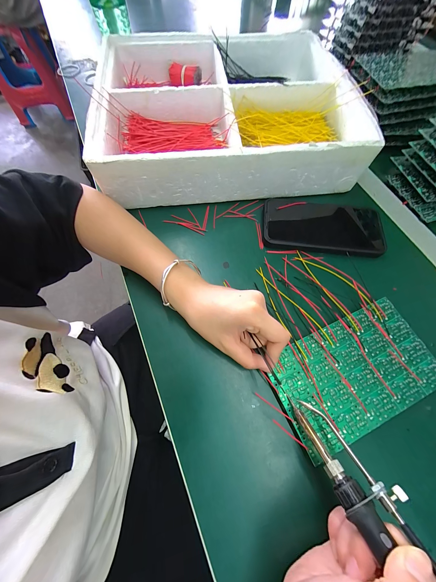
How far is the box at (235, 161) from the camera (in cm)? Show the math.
Endpoints: (85, 132), (381, 129)
Physical span ≈ 48.6 cm
Span in the image = √((381 - 85)² + (132 - 129)²) = 296 px
Focal length ≈ 210 px
Distance from the camera = focal length × physical span / span in the image = 210 × 48.6 / 296 = 34.5 cm
